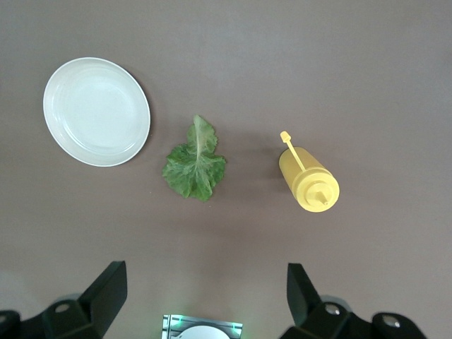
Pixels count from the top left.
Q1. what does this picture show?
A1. a white plate, a green leaf and a yellow bottle-like container sit on a plain greyish surface, with black gripper fingers at the bottom edge.

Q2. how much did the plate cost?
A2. i can't tell what the plate cost from a photo.

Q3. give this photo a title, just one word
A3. tabletop

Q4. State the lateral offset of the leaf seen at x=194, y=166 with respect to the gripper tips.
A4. Close to 5.0cm to the left.

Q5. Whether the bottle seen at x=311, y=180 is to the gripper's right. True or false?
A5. true

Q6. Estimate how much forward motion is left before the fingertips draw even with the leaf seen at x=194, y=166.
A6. Close to 37.3cm.

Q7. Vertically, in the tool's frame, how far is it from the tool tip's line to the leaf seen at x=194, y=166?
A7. I'd say 2.5cm up.

